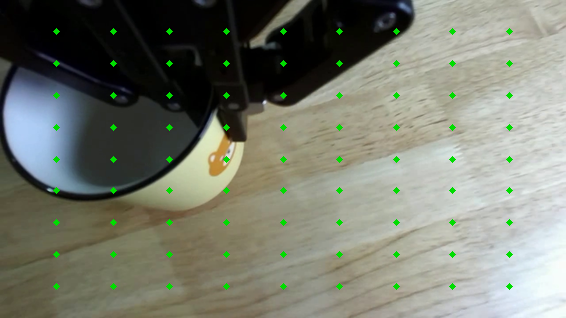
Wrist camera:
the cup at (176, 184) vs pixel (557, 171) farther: pixel (557, 171)
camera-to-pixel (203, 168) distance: 15cm
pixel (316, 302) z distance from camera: 20cm
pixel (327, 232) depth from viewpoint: 21cm
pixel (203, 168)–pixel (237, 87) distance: 5cm
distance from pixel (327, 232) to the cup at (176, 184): 10cm
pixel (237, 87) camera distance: 11cm
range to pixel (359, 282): 20cm
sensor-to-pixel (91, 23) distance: 8cm
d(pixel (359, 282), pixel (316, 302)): 3cm
